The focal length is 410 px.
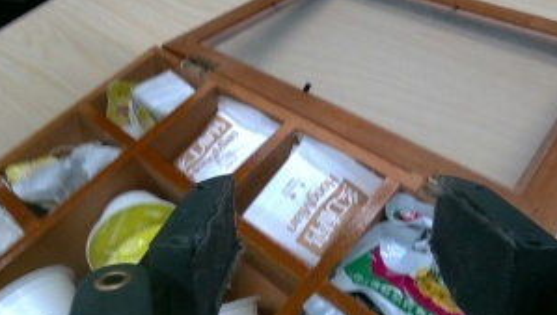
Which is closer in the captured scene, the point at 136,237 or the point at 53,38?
the point at 136,237

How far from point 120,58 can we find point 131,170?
18.5cm

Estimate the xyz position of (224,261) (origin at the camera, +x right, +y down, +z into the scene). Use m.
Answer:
(-0.011, 0.023, 0.087)

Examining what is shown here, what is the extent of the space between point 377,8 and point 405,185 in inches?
8.79

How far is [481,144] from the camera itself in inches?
9.66

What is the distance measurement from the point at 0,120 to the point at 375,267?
1.113 feet

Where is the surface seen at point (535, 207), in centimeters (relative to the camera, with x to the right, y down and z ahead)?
(10.9, 2.1, 16.5)

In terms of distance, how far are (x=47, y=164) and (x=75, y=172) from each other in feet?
0.053

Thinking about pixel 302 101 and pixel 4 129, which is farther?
pixel 4 129

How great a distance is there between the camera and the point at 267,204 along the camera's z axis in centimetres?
19.9

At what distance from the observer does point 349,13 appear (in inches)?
13.85

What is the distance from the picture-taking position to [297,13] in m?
0.365

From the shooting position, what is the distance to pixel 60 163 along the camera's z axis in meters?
0.229

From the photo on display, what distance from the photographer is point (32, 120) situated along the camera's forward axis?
0.343m

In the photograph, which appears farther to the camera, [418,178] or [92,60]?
[92,60]

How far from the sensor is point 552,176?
17.7 centimetres

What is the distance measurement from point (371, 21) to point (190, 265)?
1.033 feet

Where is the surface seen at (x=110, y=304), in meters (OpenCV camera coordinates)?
(-0.025, 0.022, 0.061)

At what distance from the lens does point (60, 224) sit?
0.683 ft

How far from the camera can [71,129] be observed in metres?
0.258

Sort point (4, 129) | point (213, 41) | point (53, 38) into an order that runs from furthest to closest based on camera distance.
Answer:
1. point (53, 38)
2. point (4, 129)
3. point (213, 41)

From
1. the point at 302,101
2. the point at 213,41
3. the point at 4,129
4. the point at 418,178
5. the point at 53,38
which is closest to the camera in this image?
the point at 418,178

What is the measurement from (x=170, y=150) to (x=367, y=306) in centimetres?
14.4
